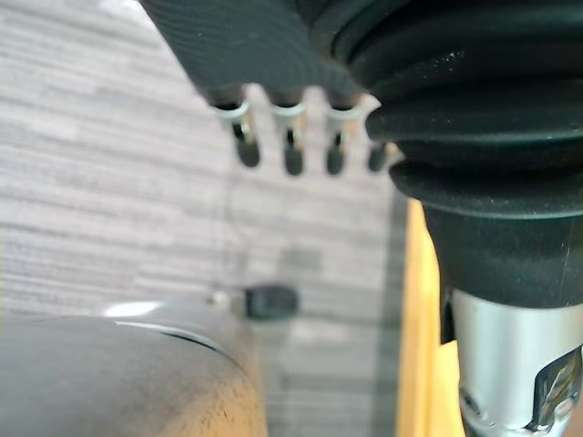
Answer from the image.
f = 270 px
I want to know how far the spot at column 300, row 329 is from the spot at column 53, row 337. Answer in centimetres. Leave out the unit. 45.5
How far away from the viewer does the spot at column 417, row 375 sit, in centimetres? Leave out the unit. 38.5
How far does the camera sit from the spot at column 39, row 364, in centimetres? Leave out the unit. 8.8
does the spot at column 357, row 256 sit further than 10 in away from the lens Yes
